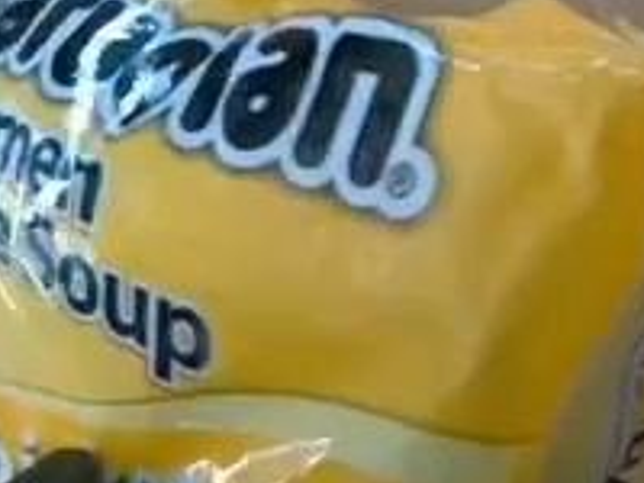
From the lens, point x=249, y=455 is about 3.2 inches away.
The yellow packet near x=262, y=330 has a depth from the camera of 3.1 inches.
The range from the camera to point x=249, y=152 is 3.2 inches.
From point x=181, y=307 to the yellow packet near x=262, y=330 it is 0.3 inches.
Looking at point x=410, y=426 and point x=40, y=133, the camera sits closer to point x=410, y=426.
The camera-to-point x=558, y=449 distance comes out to 2.9 inches.
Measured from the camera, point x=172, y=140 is 3.4 inches away.
